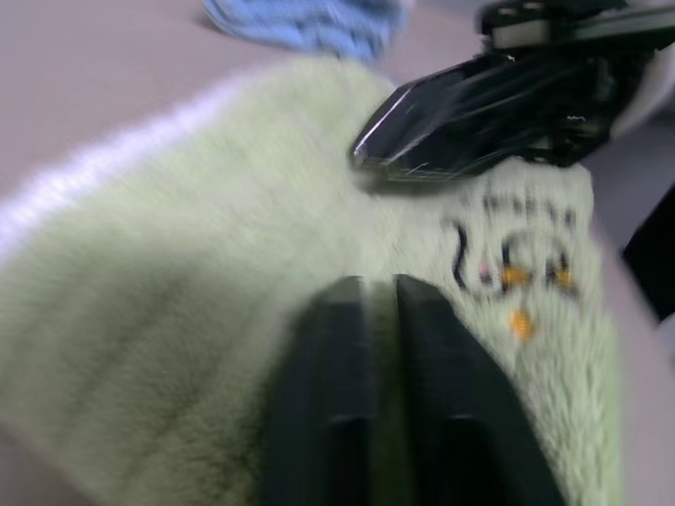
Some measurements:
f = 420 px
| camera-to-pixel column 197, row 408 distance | 2.8 inches |
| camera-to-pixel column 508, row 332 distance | 4.0 inches |
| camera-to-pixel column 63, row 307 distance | 3.0 inches |
